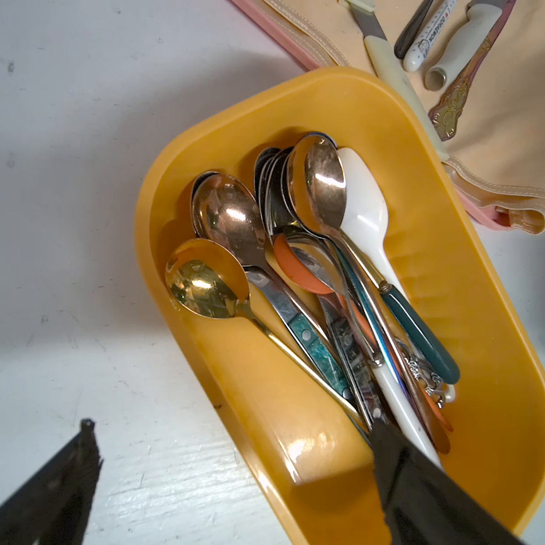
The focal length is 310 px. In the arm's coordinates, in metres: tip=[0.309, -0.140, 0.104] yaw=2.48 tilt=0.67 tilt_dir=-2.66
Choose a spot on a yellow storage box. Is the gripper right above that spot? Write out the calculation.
Yellow storage box: pixel (471, 292)
Going straight down, the gripper lands at: (214, 412)
Gap right in the picture ~ 0.159 m
Gap up in the picture ~ 0.046 m
Picture right, in the arm's axes = (cos(yaw), sin(yaw)) = (cos(2.48), sin(2.48)) = (-0.789, 0.614)
Picture up, in the arm's axes = (-sin(yaw), cos(yaw)) = (-0.614, -0.789)
Move = gap right * picture right + gap up * picture up = 0.159 * (-0.789, 0.614) + 0.046 * (-0.614, -0.789) = (-0.154, 0.061) m
New position = tip + move = (0.309, -0.140) + (-0.154, 0.061) = (0.155, -0.079) m
Distance to move = sqrt((-0.154)**2 + 0.061**2) = 0.166 m
Lined up (within 0.02 m)? 0.166 >= 0.02, so no
